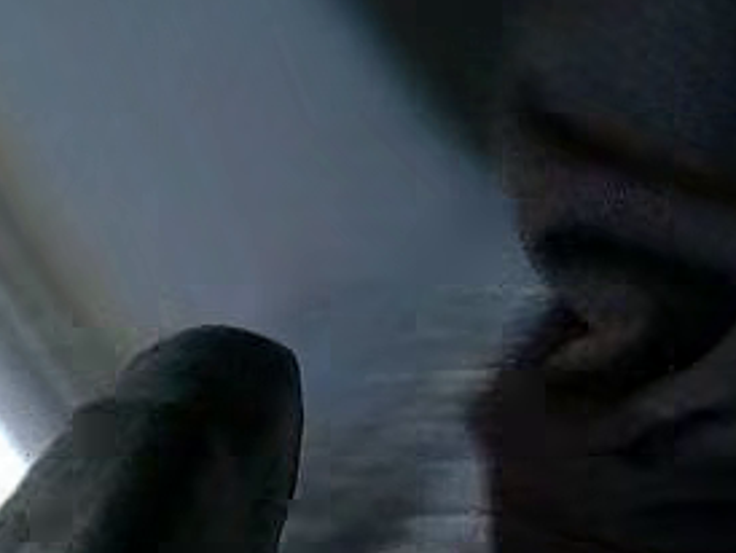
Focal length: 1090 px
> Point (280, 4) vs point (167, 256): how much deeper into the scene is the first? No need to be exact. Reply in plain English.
0.04 m, approximately.
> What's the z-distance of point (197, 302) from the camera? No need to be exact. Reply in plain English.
About 0.19 m.
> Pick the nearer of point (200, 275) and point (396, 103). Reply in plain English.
point (200, 275)
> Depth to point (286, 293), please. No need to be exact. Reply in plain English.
The camera is 0.19 m from point (286, 293).
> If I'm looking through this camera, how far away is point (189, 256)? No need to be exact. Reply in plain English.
That's 0.19 m.
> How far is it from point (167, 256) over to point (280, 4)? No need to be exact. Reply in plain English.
roughly 0.06 m
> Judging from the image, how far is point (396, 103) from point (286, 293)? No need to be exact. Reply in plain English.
0.06 m
